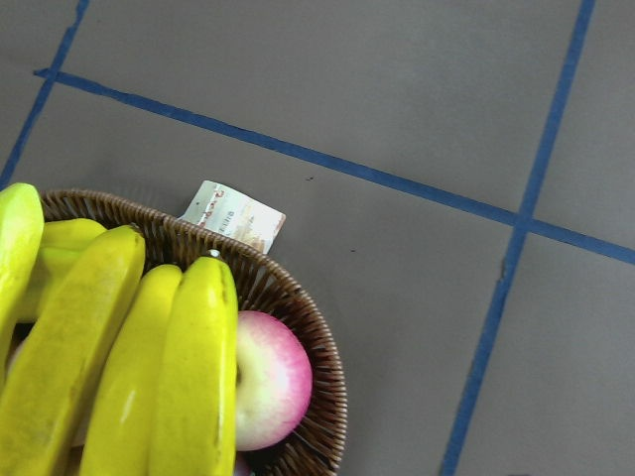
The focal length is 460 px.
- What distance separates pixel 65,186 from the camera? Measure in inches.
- 14.8 inches
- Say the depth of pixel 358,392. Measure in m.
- 0.330 meters
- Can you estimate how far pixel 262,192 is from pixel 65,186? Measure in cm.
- 16.4 centimeters
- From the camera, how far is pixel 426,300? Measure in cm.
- 33.5 centimeters
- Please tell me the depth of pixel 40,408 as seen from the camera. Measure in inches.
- 9.4 inches
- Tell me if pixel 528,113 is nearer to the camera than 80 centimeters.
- yes
